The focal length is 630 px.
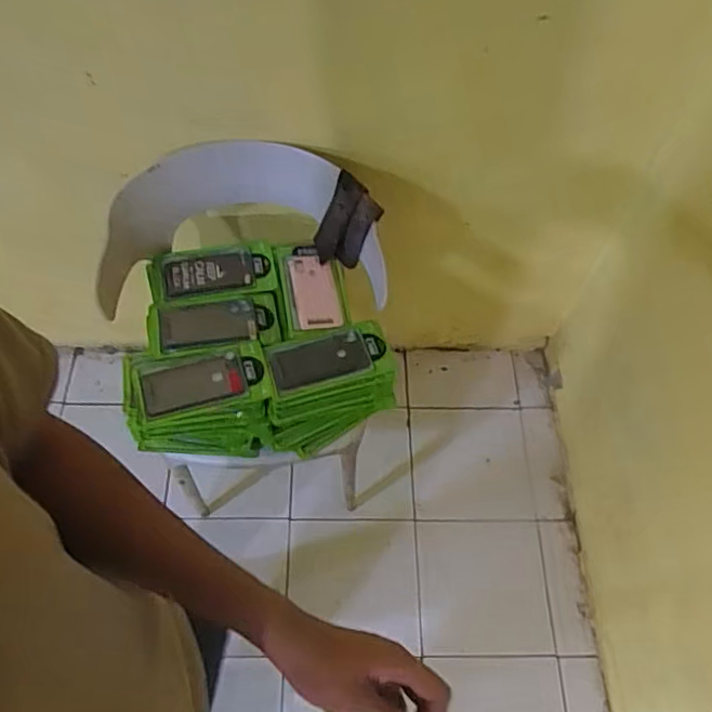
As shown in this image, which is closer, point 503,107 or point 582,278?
point 503,107

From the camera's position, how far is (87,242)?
48.14 inches

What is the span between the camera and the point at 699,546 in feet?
3.27

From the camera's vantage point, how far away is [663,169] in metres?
1.14

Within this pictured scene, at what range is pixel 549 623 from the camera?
4.479 feet

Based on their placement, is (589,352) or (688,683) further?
(589,352)

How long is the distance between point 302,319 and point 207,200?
0.31 meters

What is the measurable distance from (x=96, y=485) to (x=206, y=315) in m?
0.63

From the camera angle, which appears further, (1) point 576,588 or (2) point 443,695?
(1) point 576,588

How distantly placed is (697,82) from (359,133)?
1.824 feet

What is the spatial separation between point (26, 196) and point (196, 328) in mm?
442

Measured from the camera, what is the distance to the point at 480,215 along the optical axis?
1246 mm

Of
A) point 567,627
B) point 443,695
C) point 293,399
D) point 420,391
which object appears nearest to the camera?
point 443,695

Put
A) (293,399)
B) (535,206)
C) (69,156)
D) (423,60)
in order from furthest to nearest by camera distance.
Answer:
(535,206), (69,156), (293,399), (423,60)

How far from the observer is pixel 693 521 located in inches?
39.87

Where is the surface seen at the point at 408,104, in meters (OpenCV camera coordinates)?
(0.081, -0.390, 0.979)

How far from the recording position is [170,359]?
996 millimetres

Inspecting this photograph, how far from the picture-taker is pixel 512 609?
137.4cm

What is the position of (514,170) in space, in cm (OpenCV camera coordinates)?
(29.0, -34.0, 115.5)

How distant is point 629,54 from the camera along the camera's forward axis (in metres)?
1.00

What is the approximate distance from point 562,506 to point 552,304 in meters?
0.48

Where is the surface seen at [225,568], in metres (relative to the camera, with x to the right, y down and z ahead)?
(-0.096, 0.157, 0.466)

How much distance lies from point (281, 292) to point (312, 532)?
0.66 meters
